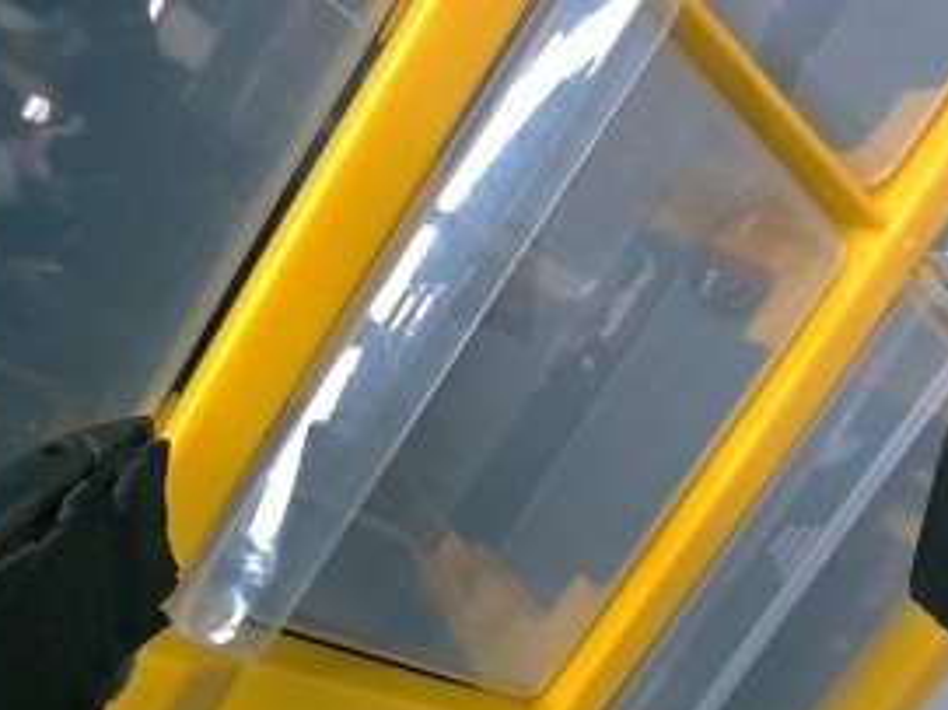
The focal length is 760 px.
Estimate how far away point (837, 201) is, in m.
0.140
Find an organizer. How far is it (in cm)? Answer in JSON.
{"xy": [599, 278], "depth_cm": 12.5}
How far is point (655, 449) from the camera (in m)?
0.144
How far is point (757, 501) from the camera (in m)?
0.153
